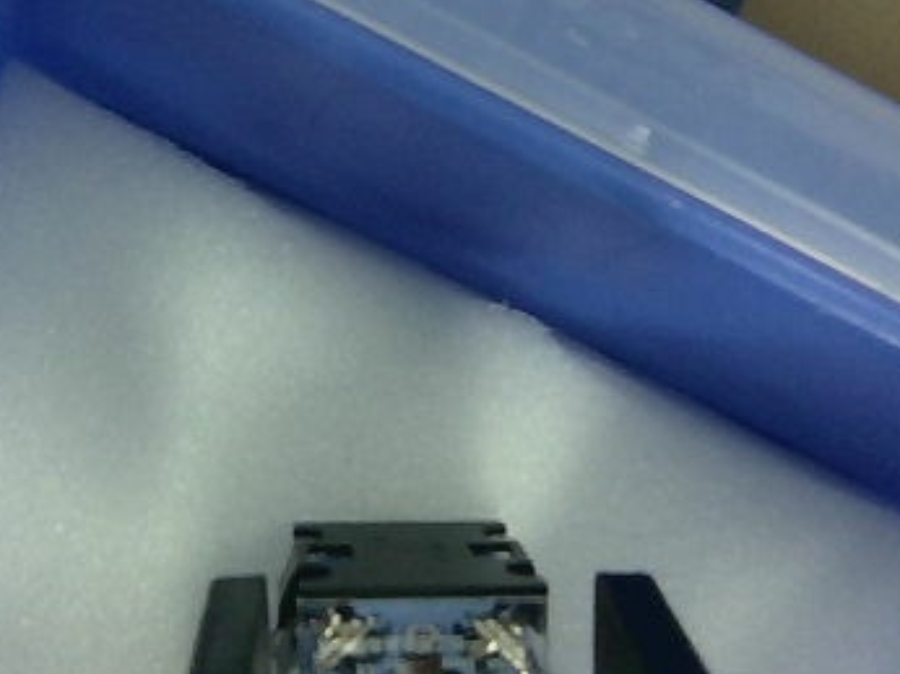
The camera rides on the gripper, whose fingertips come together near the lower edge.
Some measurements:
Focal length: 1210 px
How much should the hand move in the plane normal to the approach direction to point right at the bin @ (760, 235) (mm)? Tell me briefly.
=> It needs 40 millimetres right and 55 millimetres up.
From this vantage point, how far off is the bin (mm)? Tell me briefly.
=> Around 150 millimetres.
